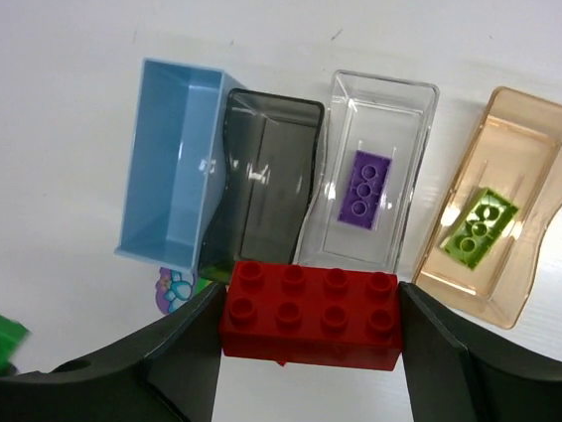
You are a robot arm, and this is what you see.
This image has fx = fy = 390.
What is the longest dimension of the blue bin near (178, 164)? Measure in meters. approximately 0.169 m
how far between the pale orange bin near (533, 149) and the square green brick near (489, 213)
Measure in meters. approximately 0.069 m
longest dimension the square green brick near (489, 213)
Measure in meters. approximately 0.063 m
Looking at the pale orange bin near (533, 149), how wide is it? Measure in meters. approximately 0.082 m
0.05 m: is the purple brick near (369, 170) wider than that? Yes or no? no
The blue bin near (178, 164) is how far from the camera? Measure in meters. approximately 0.393 m
